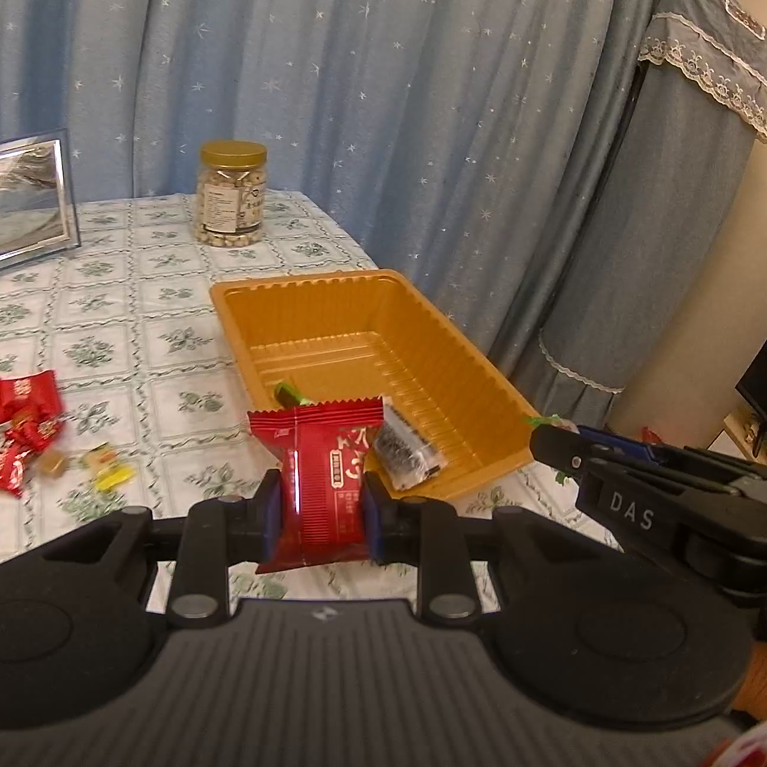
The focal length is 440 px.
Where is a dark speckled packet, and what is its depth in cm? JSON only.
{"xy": [404, 452], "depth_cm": 34.3}
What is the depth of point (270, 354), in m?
0.441
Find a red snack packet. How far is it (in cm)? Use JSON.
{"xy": [318, 472], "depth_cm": 14.1}
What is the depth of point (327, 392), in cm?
41.4
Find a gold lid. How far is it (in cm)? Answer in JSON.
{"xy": [233, 154], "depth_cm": 52.5}
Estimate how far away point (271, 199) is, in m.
0.774
